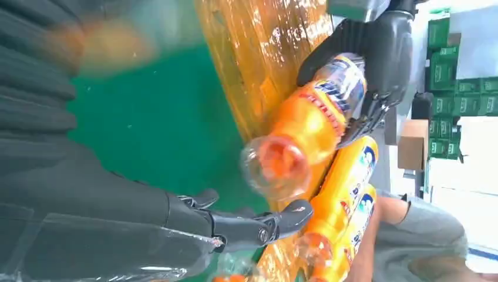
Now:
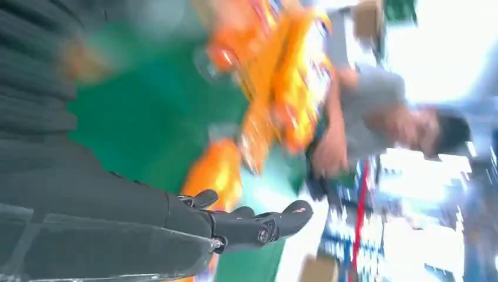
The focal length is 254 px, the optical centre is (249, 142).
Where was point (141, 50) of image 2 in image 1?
[162, 148]
